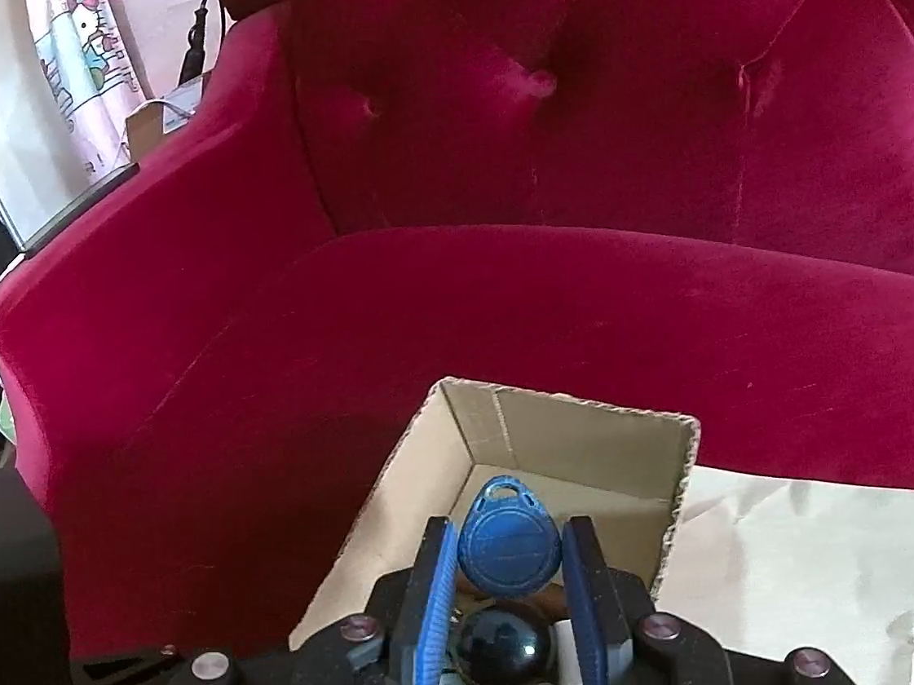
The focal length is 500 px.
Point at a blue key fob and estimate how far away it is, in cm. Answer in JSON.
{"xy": [509, 541], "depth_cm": 12.2}
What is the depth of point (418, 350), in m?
0.349
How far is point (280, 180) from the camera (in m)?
0.471
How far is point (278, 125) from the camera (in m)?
0.446
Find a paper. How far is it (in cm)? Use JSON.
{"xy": [887, 572], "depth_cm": 17.9}
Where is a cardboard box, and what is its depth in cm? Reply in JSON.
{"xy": [569, 425], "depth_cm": 21.8}
